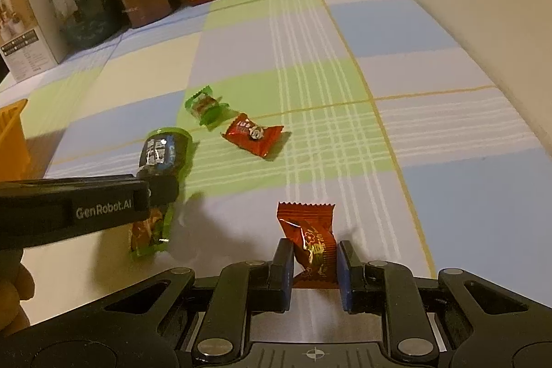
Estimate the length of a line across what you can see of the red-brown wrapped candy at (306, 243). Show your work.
Actual size ≈ 3.8 cm
Opposite edges: (306, 203), (308, 288)
Size in pixels = √((308 - 306)² + (288 - 203)²) = 85 px
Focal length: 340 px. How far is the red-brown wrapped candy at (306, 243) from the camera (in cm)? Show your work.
Distance = focal length × actual size / size in pixels = 340 × 3.8 / 85 = 15.2 cm
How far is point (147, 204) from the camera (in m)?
0.17
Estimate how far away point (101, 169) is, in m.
0.27
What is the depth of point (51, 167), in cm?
29.0
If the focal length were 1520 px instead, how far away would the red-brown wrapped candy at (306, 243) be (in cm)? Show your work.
Distance = focal length × actual size / size in pixels = 1520 × 3.8 / 85 = 68.0 cm
